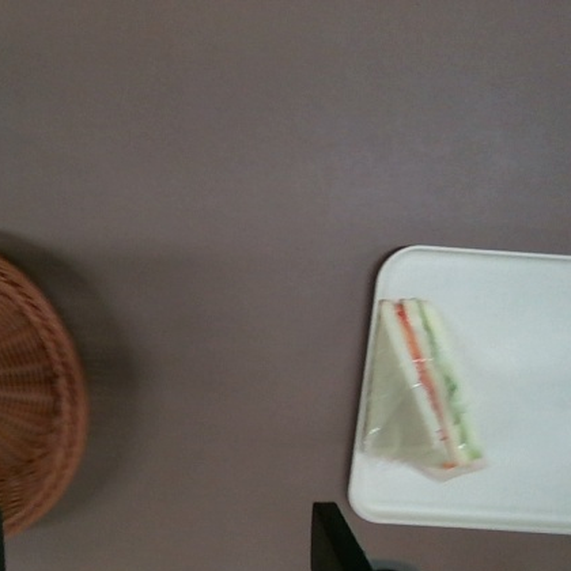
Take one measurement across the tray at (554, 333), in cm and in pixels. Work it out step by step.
True size: about 26.6 cm
Edge pixels: (503, 530), (520, 253)
Apparent size = sqrt((520 - 503)^2 + (530 - 253)^2) = 278 px
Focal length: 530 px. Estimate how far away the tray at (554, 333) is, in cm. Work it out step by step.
Depth = focal length * true size / apparent size = 530 * 26.6 / 278 = 50.7 cm
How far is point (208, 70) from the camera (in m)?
0.42
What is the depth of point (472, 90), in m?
0.42
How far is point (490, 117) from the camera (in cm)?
42.6
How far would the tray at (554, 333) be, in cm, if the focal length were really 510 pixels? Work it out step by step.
Depth = focal length * true size / apparent size = 510 * 26.6 / 278 = 48.8 cm
